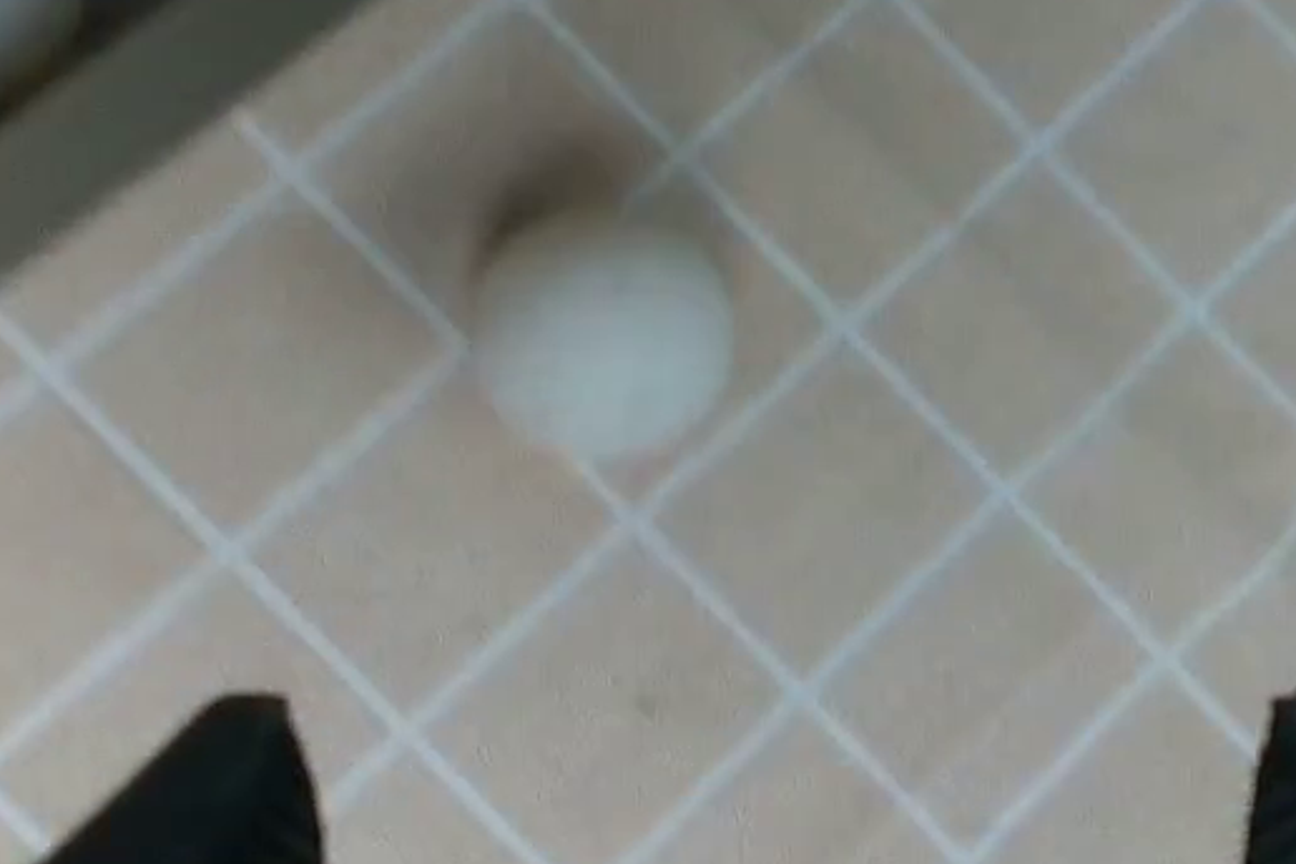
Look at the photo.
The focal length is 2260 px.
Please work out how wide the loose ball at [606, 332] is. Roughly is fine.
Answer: 4 cm
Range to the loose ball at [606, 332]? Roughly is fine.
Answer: 32 cm
